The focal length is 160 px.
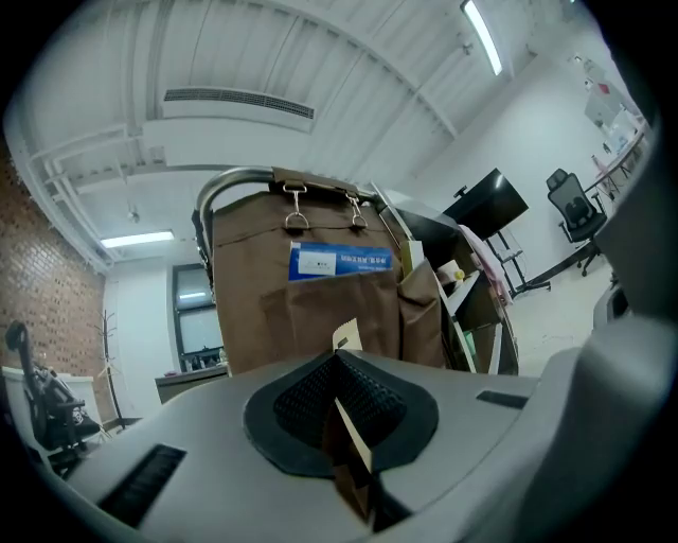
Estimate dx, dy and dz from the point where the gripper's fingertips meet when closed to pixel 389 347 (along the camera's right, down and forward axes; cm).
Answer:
(4.2, 2.1, 3.0)

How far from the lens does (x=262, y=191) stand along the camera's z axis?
0.192 metres

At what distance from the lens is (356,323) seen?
0.408 ft

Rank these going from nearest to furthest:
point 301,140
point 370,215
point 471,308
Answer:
point 370,215 < point 471,308 < point 301,140

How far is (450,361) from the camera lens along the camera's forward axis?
216 mm

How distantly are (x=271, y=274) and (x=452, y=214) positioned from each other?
308.0 centimetres

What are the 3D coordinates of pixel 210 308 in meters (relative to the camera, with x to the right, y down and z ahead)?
(-2.285, 0.702, 2.405)

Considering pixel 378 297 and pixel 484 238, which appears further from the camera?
pixel 484 238

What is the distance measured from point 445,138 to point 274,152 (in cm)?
315.9

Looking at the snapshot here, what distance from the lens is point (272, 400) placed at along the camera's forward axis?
1.85 inches

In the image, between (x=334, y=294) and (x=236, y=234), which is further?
(x=236, y=234)

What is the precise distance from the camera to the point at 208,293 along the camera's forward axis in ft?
8.148

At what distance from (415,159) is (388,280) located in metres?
3.653

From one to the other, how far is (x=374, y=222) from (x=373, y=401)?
11.01 inches

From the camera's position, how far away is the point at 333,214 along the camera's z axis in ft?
0.773

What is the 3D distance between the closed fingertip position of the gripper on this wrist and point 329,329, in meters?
0.017

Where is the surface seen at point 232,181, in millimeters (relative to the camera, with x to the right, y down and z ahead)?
(-132, -110, 166)

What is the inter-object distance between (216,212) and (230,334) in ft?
0.526

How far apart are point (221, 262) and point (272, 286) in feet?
0.216

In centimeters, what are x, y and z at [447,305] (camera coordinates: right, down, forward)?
(18.7, 6.2, 23.6)

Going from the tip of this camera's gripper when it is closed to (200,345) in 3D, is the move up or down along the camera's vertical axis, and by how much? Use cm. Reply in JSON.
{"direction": "down", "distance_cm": 122.2}

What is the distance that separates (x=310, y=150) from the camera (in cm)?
190.0

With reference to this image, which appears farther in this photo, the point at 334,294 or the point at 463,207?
the point at 463,207

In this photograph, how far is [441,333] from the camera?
0.232m

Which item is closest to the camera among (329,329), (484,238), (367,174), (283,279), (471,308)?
(329,329)

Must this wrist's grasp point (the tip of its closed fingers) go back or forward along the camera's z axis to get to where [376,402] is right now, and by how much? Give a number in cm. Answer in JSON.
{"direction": "back", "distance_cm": 5.1}

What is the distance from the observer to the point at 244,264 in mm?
158
